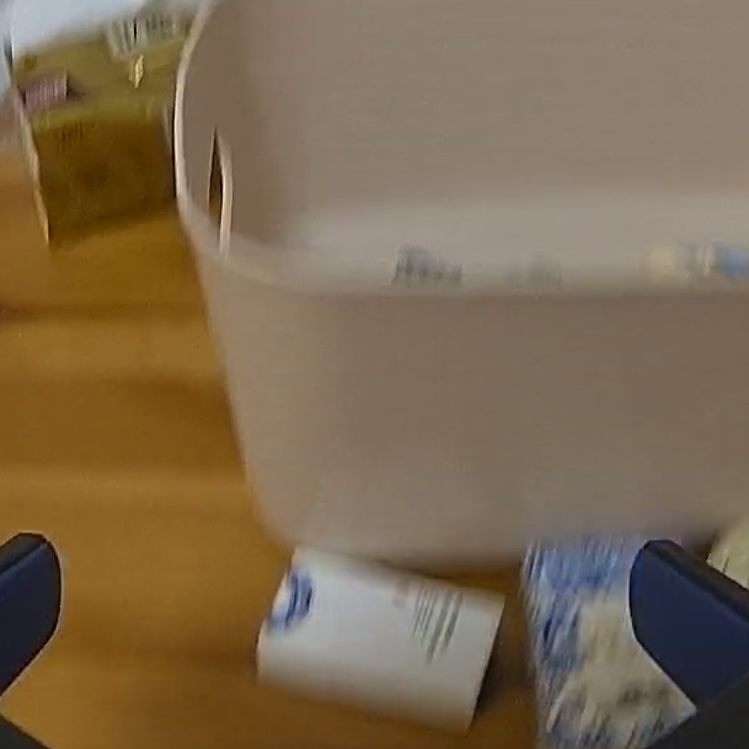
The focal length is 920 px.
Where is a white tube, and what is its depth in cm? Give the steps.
Location: (379, 634)
Edges: (269, 611), (489, 666)
Span in the image = sqrt((489 - 269)^2 + (666 - 611)^2) = 227 px
Physical span: about 6.0 cm
Distance from the camera = focal length * physical span / span in the image = 920 * 6.0 / 227 = 24.3 cm
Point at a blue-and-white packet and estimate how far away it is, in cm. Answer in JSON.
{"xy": [594, 652], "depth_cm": 21.7}
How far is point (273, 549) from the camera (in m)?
0.272
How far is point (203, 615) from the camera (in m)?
0.254
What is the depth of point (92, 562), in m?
0.269
